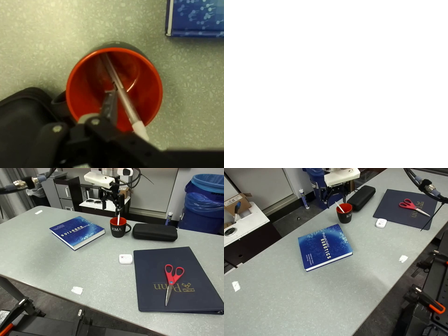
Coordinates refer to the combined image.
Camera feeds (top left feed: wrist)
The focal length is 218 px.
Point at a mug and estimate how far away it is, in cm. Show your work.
Position in the image: (161, 89)
Opposite edges: (67, 82), (162, 88)
Span in the image = √((162 − 67)² + (88 − 82)²) = 95 px
Real span ≈ 8.6 cm
Depth = focal length × real span ÷ span in the image = 218 × 8.6 ÷ 95 = 19.7 cm
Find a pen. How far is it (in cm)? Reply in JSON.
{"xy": [127, 102], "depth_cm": 22.0}
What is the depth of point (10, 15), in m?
0.255
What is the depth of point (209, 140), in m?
0.318
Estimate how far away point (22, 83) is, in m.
0.282
